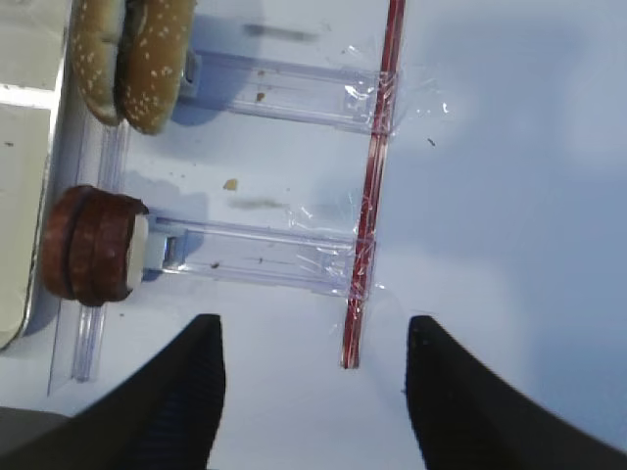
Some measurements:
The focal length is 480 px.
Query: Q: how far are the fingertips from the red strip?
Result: 190 millimeters
